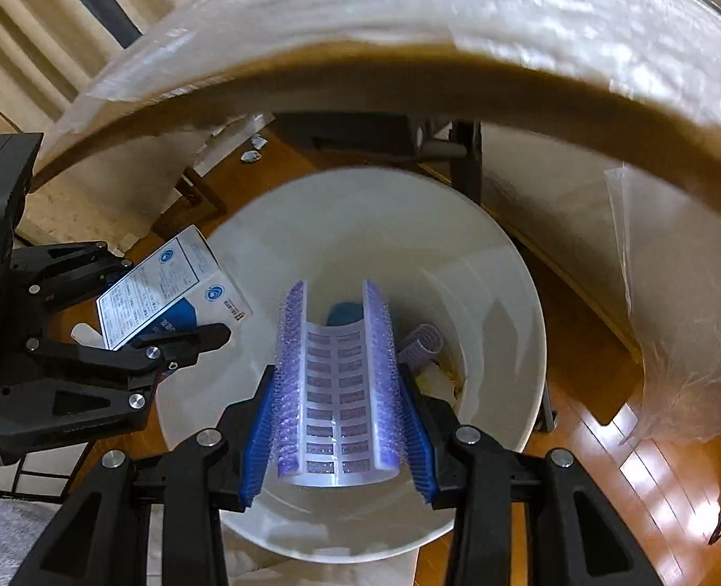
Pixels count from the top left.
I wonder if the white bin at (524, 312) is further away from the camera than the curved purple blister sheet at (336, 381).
yes
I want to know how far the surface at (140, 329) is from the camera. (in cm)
That's 12.6 cm.
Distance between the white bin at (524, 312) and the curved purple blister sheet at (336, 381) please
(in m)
Best guess: 0.138 m.
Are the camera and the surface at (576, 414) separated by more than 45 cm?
yes
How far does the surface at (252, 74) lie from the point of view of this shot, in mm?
Around 58 mm.
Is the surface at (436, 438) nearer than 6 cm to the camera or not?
no
